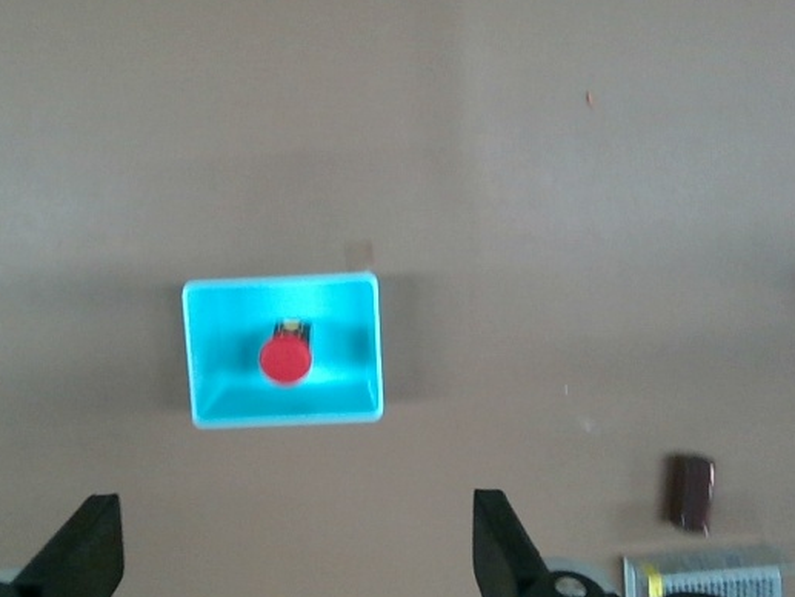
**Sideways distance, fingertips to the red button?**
left 3.0 centimeters

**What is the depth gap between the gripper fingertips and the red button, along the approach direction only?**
approximately 27.2 centimeters

